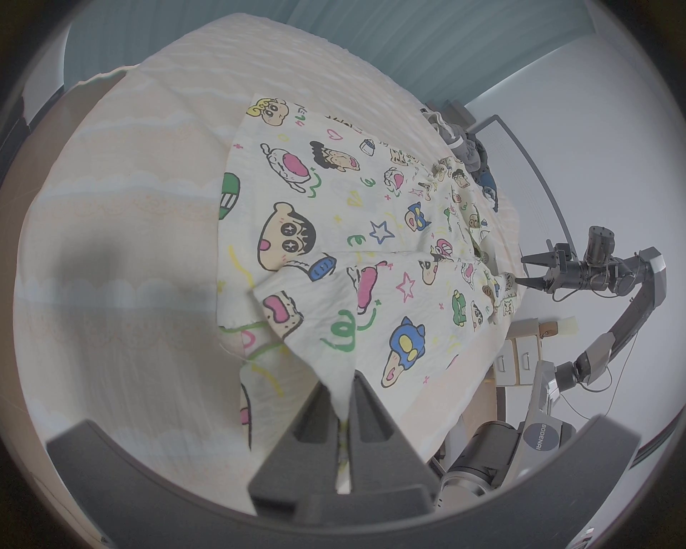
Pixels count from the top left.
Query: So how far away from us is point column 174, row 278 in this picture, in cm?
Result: Roughly 7.9 cm.
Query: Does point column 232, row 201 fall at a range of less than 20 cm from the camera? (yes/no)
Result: Yes.
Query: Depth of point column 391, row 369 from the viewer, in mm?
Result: Roughly 114 mm.
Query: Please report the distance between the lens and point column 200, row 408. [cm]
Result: Roughly 6.6 cm.
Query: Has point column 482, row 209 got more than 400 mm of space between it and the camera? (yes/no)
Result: Yes.
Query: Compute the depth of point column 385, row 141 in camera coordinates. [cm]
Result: Roughly 27.1 cm.
